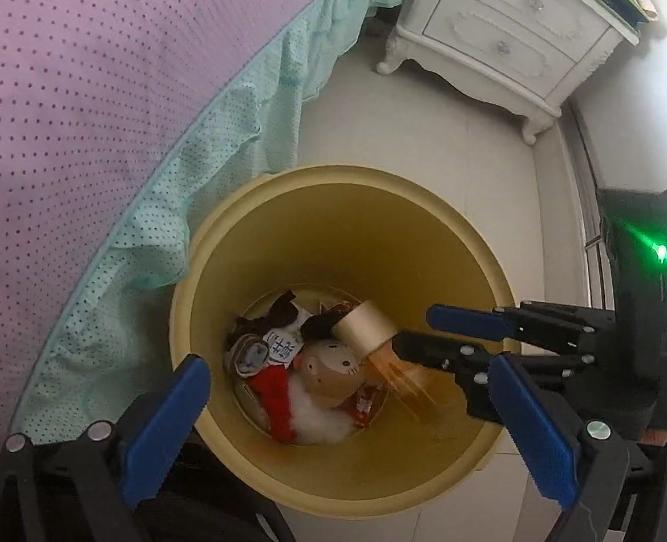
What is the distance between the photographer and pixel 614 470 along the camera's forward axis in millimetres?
45

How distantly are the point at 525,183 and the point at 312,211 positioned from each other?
2.253 feet

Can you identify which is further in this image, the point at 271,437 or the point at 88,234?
the point at 271,437

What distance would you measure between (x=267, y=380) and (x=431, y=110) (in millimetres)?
704

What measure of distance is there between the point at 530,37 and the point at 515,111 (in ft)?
0.728

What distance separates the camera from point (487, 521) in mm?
473

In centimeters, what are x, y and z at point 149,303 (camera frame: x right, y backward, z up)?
(-12.9, -22.2, -2.3)

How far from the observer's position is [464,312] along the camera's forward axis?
212 mm

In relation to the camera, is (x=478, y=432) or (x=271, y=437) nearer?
(x=478, y=432)

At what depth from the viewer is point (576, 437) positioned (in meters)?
0.059

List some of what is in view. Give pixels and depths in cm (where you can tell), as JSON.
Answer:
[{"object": "purple cover", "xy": [63, 50]}, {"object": "amber bottle", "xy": [388, 352]}, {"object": "white nightstand", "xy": [513, 27], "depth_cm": 55.2}, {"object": "sliding door track", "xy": [585, 198], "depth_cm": 62.4}, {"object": "yellow bin", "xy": [211, 272]}, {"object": "light floor", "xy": [462, 153], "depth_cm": 74.0}]

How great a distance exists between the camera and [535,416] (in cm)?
7.3

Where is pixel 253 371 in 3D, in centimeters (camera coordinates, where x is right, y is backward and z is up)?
(-10.3, -43.1, -12.8)

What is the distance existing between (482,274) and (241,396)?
12.77 inches

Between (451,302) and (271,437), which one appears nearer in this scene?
(451,302)

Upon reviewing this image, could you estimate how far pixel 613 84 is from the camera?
0.547 m

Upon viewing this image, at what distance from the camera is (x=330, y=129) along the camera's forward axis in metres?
0.667

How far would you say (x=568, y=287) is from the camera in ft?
1.981
